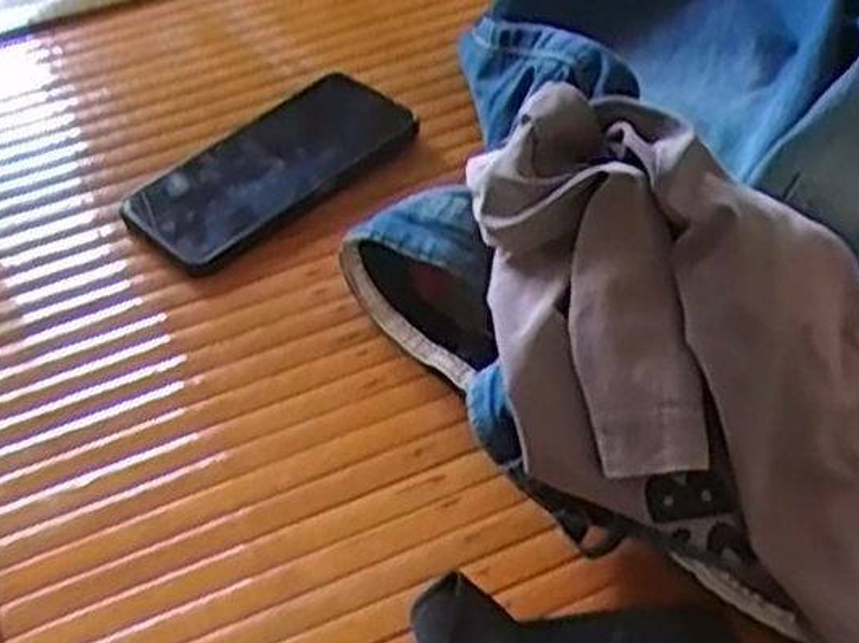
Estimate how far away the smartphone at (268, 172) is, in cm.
61.8
